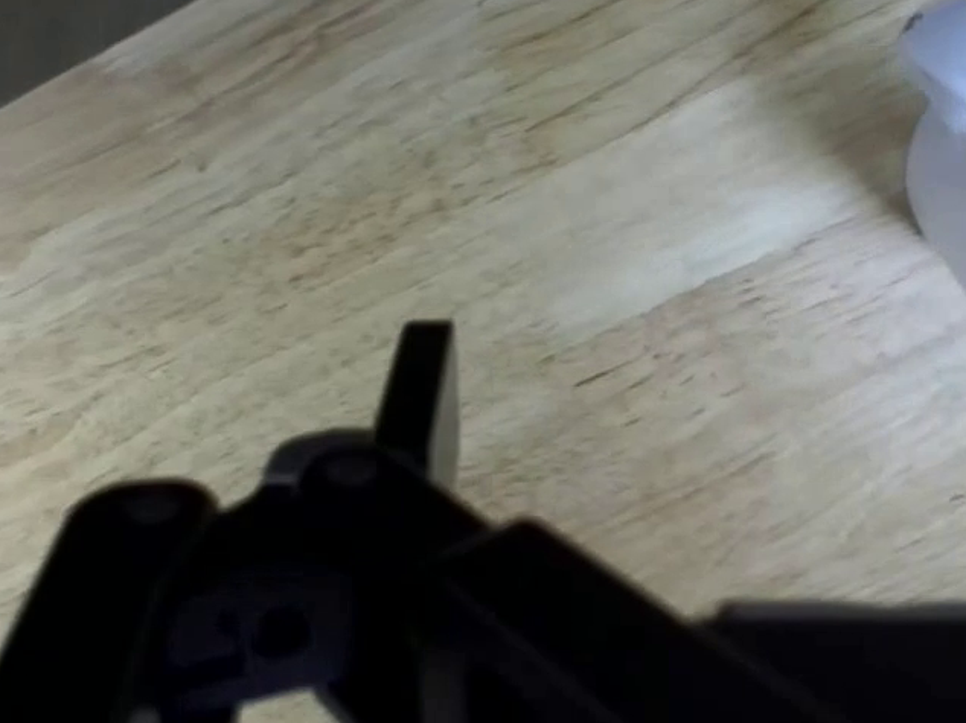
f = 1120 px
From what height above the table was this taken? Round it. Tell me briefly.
The camera is at 31 centimetres.
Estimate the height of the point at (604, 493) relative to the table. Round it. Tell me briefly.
It's 0 centimetres up.
